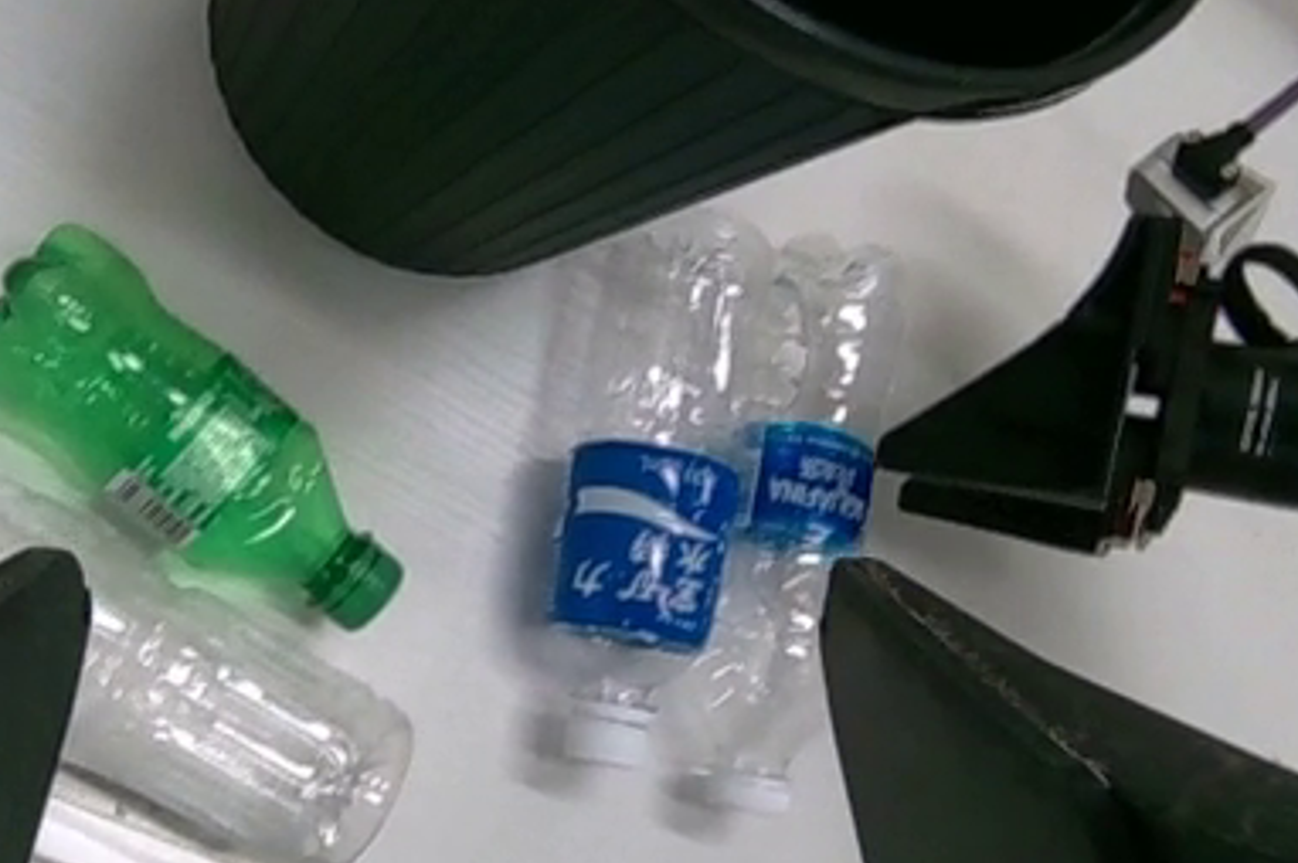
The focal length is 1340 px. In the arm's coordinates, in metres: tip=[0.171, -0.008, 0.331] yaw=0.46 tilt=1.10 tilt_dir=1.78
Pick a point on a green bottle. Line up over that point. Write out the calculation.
Green bottle: at (154, 419)
Where the gripper would land: (54, 624)
Offset right in the image: about 0.019 m
Offset up in the image: about 0.062 m
Image right, in the arm's axes = (cos(yaw), sin(yaw)) = (cos(0.46), sin(0.46)) = (0.896, 0.444)
Image up, in the arm's axes = (-sin(yaw), cos(yaw)) = (-0.444, 0.896)
Move = offset right * image right + offset up * image up = 0.019 * (0.896, 0.444) + 0.062 * (-0.444, 0.896) = (-0.011, 0.064) m
Target = tip + move = (0.171, -0.008) + (-0.011, 0.064) = (0.160, 0.056) m
Length of the move = sqrt((-0.011)^2 + 0.064^2) = 0.065 m
Lined up before moving (within 0.02 m)? 0.065 >= 0.02, so no
